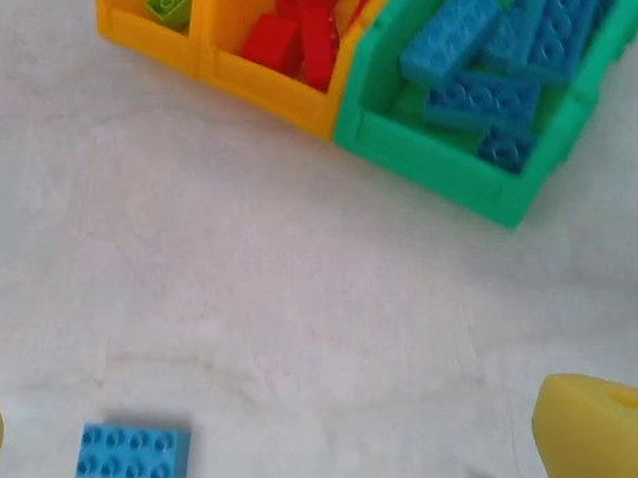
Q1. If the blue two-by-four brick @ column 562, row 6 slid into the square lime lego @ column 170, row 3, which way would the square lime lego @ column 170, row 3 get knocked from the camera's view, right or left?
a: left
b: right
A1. a

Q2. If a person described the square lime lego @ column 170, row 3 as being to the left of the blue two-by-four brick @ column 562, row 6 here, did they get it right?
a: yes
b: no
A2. a

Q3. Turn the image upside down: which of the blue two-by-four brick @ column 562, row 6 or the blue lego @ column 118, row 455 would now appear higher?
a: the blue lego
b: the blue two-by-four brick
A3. a

